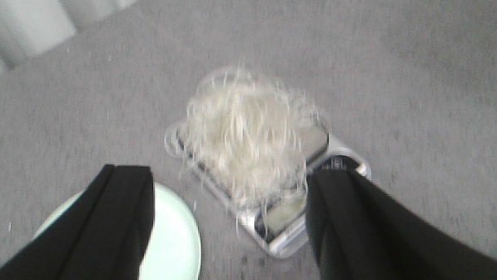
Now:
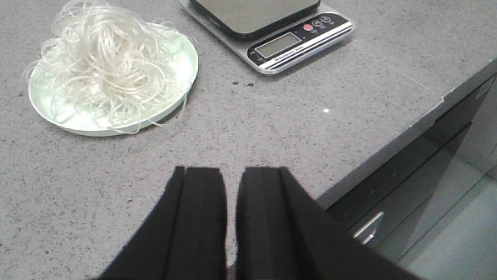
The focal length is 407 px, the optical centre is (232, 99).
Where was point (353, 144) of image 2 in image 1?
out of view
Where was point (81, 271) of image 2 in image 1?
out of view
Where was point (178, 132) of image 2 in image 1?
out of view
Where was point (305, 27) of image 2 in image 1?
hidden
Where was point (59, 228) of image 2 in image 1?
out of view
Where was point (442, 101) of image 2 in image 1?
hidden
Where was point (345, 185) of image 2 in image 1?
out of view
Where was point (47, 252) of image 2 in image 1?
out of view
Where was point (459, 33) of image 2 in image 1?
[485, 164]
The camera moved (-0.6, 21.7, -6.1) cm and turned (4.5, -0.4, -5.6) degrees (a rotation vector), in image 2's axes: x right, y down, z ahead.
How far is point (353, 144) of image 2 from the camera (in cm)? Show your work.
Same point in image 1: out of view, so can't triangulate
Depth by eye ≈ 39.1 cm
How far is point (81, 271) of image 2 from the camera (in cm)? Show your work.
Same point in image 1: out of view, so can't triangulate
Depth by eye ≈ 31.5 cm
